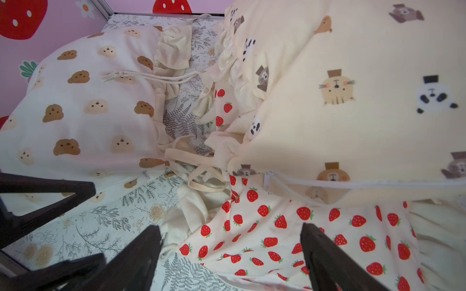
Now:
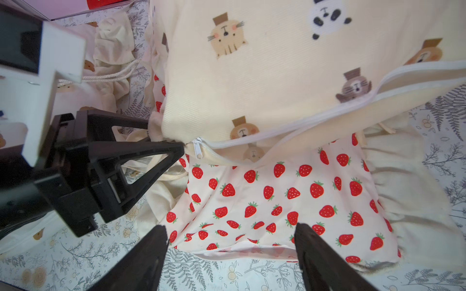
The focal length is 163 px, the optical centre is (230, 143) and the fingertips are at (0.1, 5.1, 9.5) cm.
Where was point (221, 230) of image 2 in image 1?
[258, 258]
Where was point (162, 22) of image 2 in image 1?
[265, 57]
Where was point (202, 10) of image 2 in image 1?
[319, 61]
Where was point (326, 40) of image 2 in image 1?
[430, 117]
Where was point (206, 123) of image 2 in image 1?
[297, 159]
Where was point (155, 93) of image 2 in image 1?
[217, 108]
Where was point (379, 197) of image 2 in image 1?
[421, 266]
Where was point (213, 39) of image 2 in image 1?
[324, 88]
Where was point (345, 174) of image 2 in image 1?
[394, 234]
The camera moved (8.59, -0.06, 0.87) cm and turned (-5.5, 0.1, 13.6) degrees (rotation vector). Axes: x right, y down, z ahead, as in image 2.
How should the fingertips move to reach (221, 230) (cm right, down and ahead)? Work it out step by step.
Match in image 1: (258, 258)
Lens distortion: small
With the camera's turn undone = (258, 258) rotated by (5.5, -0.1, -13.6) degrees = (279, 227)
Parallax in x = 279 − 221 = 58 px
Pixels from centre = 279 − 230 = 49 px
Depth = (focal length × move right − pixels from centre × move ahead) ÷ parallax = (163 × 8.59 − 49 × 0.87) ÷ 58 = (1400.17 − 42.63) ÷ 58 = 1357.54 ÷ 58 = 23.4 cm
Right of the camera ≈ -1.2 cm
Down from the camera ≈ 11.5 cm
From the fingertips = (right, down, depth) − fingertips = (-1.2, 11.5, 23.4) − (0.1, 5.1, 9.5) = (-1.3, 6.4, 13.9) cm
Would closing now pinch that exact spot? no
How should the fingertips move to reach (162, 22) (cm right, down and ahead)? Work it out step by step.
Match in image 1: (265, 57)
Lens distortion: small
With the camera's turn undone = (265, 57) rotated by (5.5, -0.1, -13.6) degrees = (242, 30)
Parallax in x = 242 − 162 = 80 px
Pixels from centre = 242 − 230 = 12 px
Depth = (focal length × move right − pixels from centre × move ahead) ÷ parallax = (163 × 8.59 − 12 × 0.87) ÷ 80 = (1400.17 − 10.44) ÷ 80 = 1389.73 ÷ 80 = 17.4 cm
Right of the camera ≈ -7.3 cm
Down from the camera ≈ -12.1 cm
From the fingertips = (right, down, depth) − fingertips = (-7.3, -12.1, 17.4) − (0.1, 5.1, 9.5) = (-7.4, -17.2, 7.9) cm
Would closing now pinch that exact spot? no
